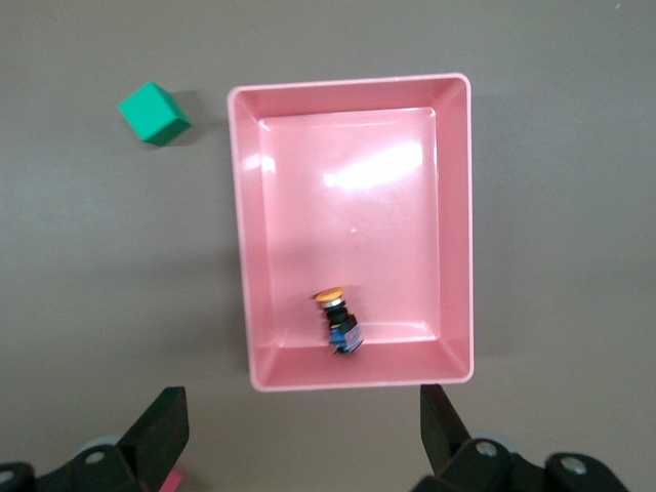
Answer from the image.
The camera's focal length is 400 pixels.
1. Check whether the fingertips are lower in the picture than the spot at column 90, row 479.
no
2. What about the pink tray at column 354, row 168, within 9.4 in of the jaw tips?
no
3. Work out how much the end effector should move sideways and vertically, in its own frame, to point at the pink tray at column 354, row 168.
1.7 in to the right and 4.7 in up
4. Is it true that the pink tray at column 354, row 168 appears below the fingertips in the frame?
no
